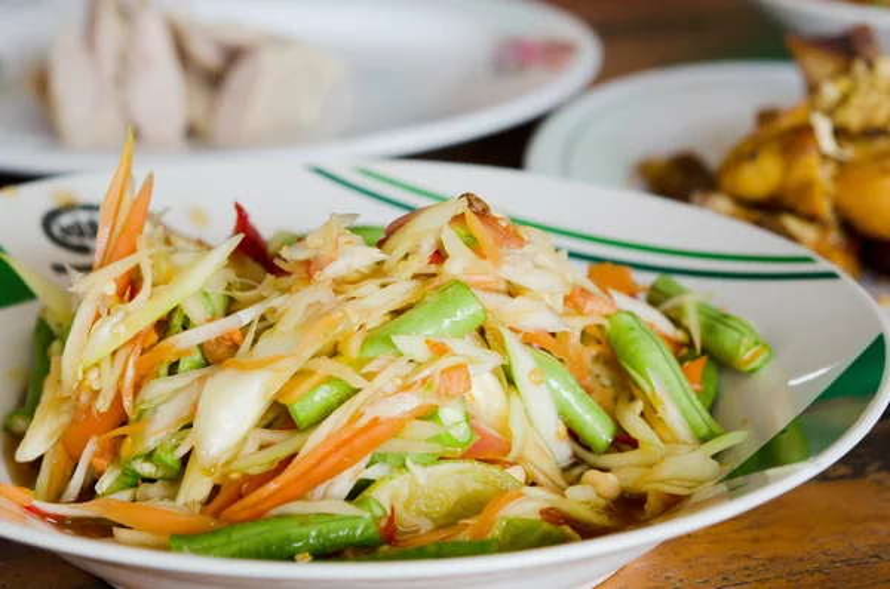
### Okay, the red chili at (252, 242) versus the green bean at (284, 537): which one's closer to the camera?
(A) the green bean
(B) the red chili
A

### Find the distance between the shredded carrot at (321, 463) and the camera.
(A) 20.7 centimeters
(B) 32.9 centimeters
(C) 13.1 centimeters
B

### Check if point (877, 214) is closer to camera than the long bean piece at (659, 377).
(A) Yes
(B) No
B

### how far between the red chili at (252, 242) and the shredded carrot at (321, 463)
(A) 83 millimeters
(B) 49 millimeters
A

